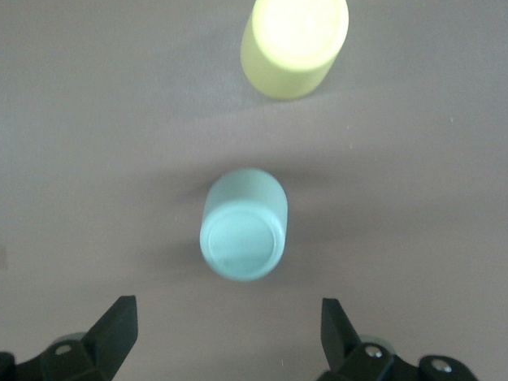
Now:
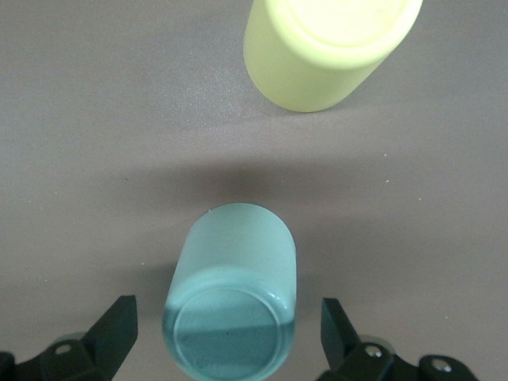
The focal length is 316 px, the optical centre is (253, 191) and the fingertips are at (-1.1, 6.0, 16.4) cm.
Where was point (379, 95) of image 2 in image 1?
[341, 83]
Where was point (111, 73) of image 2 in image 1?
[146, 79]
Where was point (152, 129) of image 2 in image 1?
[178, 118]
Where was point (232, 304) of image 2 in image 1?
[243, 223]
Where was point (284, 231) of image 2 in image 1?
[278, 186]
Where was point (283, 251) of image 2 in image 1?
[276, 197]
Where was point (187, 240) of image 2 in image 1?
[208, 196]
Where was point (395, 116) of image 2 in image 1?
[353, 98]
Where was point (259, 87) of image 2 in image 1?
[253, 84]
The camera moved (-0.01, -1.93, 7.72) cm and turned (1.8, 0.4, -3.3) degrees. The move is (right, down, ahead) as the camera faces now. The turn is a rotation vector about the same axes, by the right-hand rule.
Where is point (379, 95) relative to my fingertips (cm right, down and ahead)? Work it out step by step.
Match in image 1: (341, 83)
Lens distortion: small
Without the rotation = (341, 83) rotated by (-1.8, -0.4, 3.3) degrees = (343, 99)
Shift in x = 343 − 379 = -36 px
Pixels from centre = 343 − 253 = 90 px
Depth = (focal length × move right − pixels from centre × move ahead) / shift = (316 × (-0.01) − 90 × 7.72) / (-36) = (-3.16 − 694.8) / (-36) = -697.96 / (-36) = 19.4 cm
Right of the camera ≈ 7.9 cm
Down from the camera ≈ -6.0 cm
From the fingertips = (right, down, depth) − fingertips = (7.9, -6.0, 19.4) − (-1.1, 6.0, 16.4) = (9.0, -12.0, 3.0) cm
Between the fingers? no
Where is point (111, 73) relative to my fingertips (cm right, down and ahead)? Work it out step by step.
Match in image 1: (146, 79)
Lens distortion: small
Without the rotation = (146, 79) rotated by (-1.8, -0.4, 3.3) degrees = (151, 84)
Shift in x = 151 − 111 = 40 px
Pixels from centre = 151 − 253 = -102 px
Depth = (focal length × move right − pixels from centre × move ahead) / shift = (316 × (-0.01) − (-102) × 7.72) / 40 = (-3.16 − (-787.44)) / 40 = 784.28 / 40 = 19.6 cm
Right of the camera = (x − centre x) × depth / focal length = (111 − 253) × 19.6 / 316 = -8.8 cm
Down from the camera = (y − centre y) × depth / focal length = (73 − 191) × 19.6 / 316 = -7.3 cm
From the fingertips = (right, down, depth) − fingertips = (-8.8, -7.3, 19.6) − (-1.1, 6.0, 16.4) = (-7.7, -13.3, 3.2) cm
Between the fingers? no
